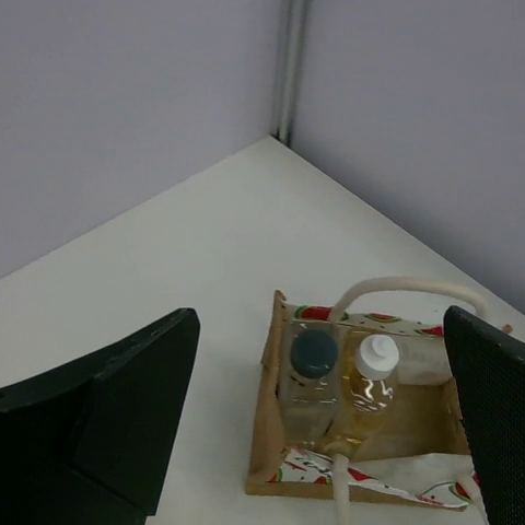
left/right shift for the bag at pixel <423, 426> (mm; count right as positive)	119
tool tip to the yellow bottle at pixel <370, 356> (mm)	181
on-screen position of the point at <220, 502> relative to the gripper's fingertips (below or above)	below
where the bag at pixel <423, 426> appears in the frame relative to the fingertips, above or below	below
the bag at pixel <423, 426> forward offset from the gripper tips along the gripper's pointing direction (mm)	84
